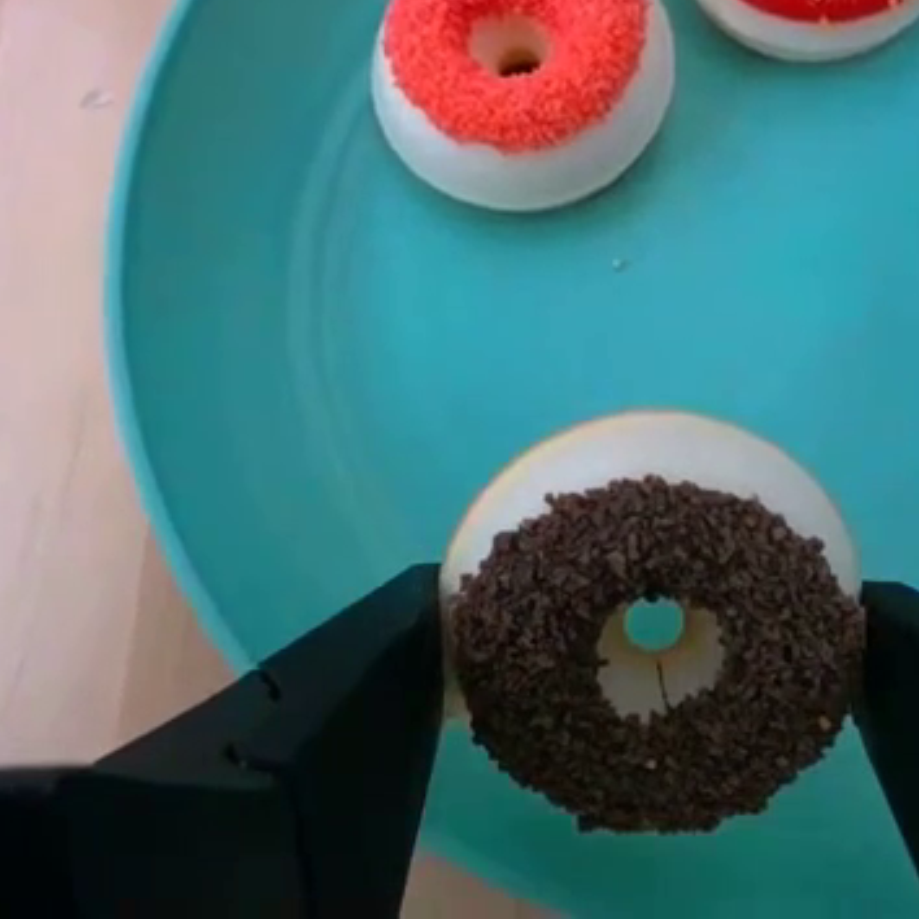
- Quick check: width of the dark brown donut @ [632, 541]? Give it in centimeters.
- About 4.4 cm.
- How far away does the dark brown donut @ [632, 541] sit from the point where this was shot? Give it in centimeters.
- About 8.8 cm.
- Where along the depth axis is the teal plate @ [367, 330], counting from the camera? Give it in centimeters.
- About 14.1 cm.
